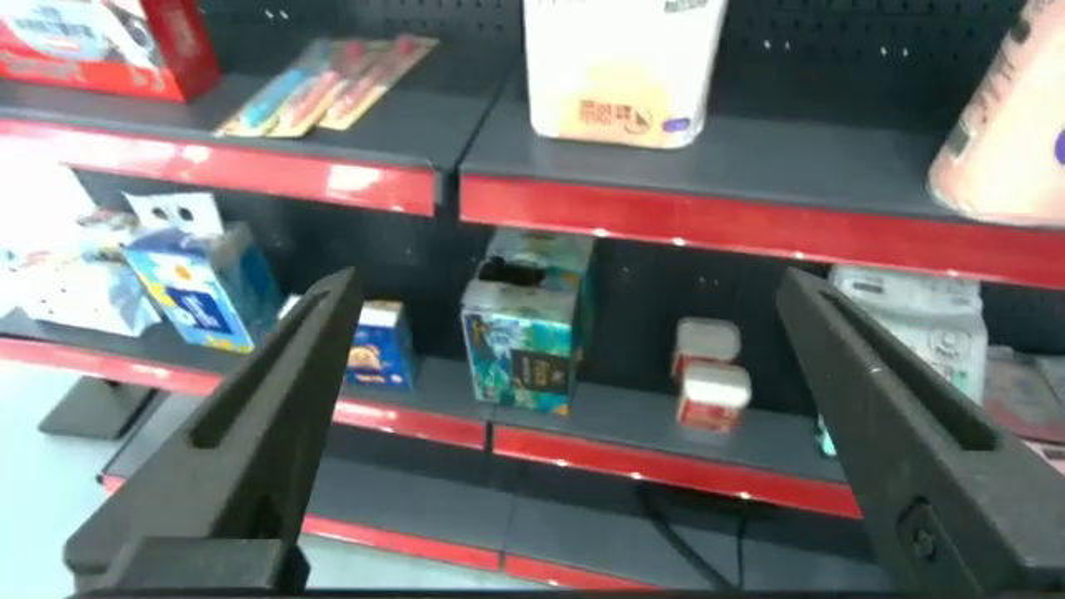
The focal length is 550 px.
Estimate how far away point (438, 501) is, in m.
1.00
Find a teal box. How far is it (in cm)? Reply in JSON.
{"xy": [205, 275], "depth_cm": 69.5}
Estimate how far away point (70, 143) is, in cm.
53.4
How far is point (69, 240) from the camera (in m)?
0.84
